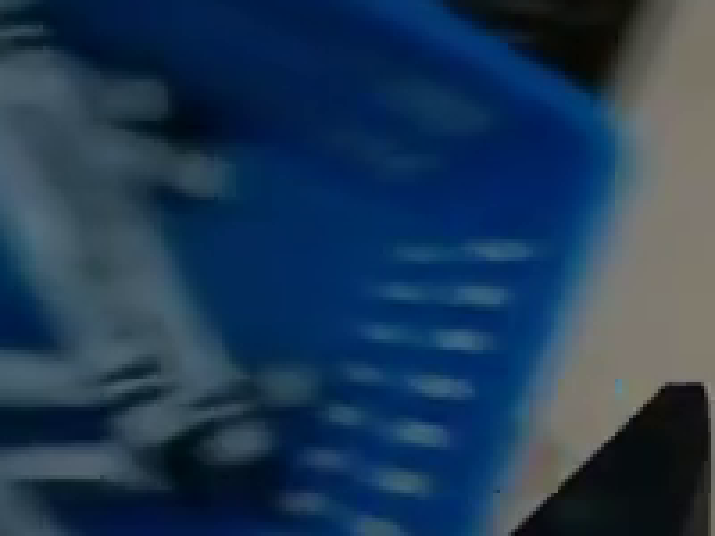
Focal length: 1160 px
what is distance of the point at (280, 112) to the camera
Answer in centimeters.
About 19.0 centimeters.
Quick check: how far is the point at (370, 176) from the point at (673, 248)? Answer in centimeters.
About 6.5 centimeters.
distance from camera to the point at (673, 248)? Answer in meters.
About 0.220 meters.
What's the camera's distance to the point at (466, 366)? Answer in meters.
About 0.159 meters.
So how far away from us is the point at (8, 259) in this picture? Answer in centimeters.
About 18.6 centimeters.
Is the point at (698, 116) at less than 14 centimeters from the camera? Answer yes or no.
No.
